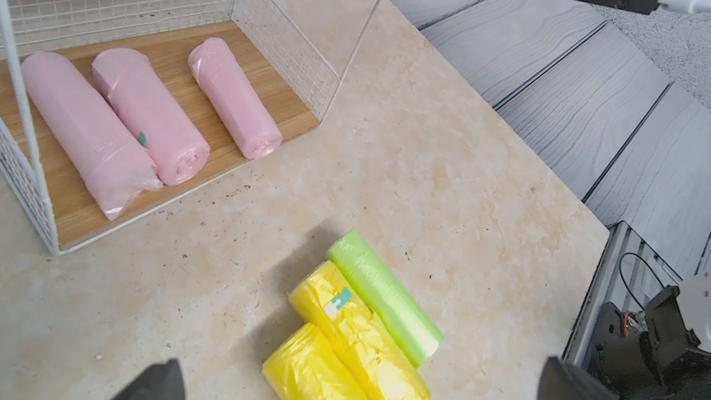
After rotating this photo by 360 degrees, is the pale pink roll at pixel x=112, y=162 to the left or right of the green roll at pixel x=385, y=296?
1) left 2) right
1
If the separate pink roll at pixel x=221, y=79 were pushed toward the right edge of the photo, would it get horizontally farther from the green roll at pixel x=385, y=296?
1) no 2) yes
1
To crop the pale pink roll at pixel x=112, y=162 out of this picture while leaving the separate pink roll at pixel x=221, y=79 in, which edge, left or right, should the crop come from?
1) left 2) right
1
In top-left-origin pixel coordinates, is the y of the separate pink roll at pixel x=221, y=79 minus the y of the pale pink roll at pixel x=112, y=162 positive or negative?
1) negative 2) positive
1
